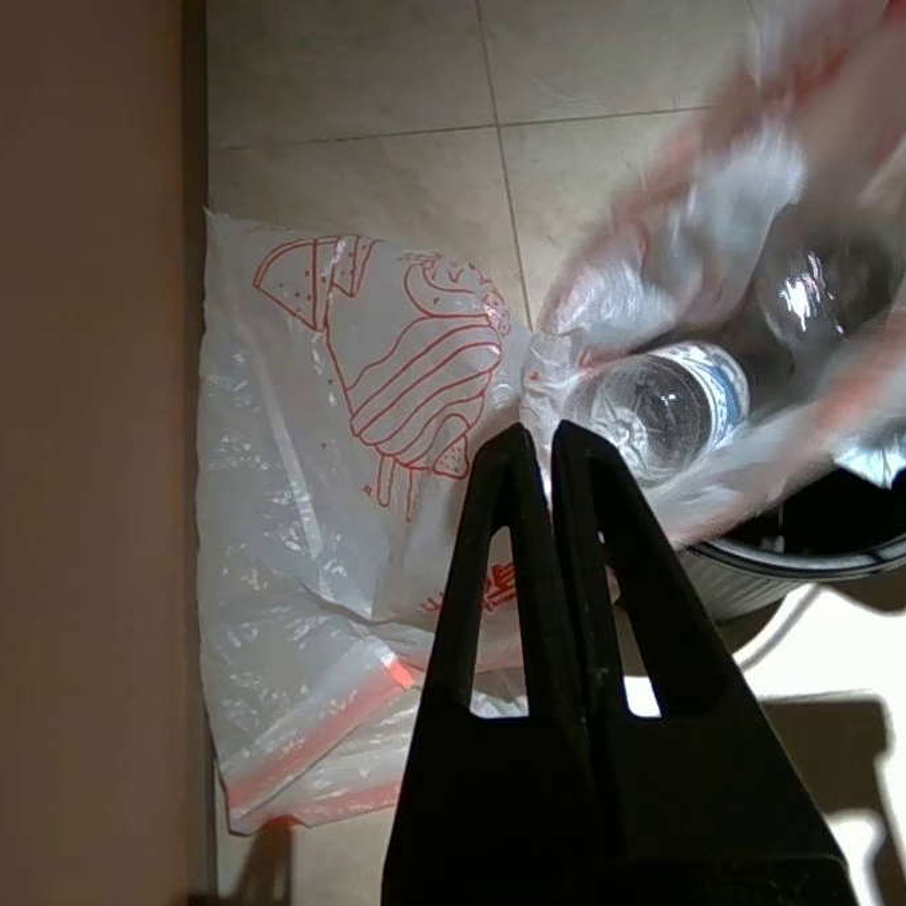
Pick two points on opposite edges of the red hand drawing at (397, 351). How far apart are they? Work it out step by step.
Real size ≈ 13.6 cm
Edge pixels: (340, 384), (499, 294)
Size in the image = √((499 − 340)² + (384 − 294)²) = 183 px
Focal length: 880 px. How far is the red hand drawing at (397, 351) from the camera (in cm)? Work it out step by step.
Distance = focal length × real size / size in the image = 880 × 13.6 / 183 = 65.4 cm
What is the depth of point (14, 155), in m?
0.393
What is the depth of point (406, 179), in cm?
89.5
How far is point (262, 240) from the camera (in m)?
0.721
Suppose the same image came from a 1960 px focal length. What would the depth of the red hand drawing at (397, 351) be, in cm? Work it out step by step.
Distance = focal length × real size / size in the image = 1960 × 13.6 / 183 = 145.7 cm
